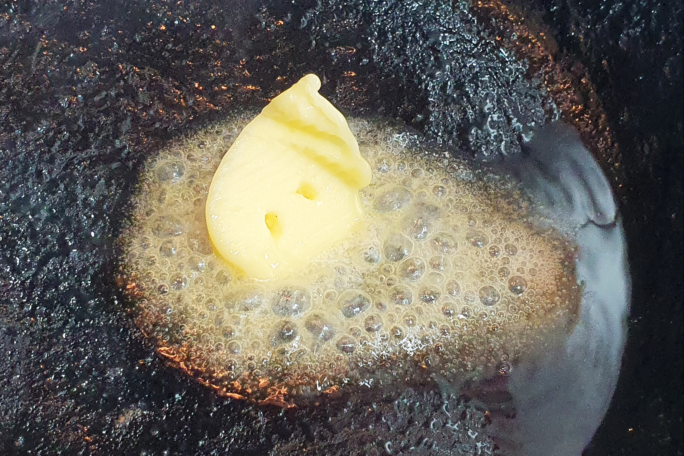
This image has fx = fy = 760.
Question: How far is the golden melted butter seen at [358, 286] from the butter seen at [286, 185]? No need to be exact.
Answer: Approx. 26mm.

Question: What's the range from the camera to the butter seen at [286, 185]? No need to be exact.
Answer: Approx. 151mm.

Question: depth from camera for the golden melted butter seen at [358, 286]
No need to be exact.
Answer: Approx. 158mm.

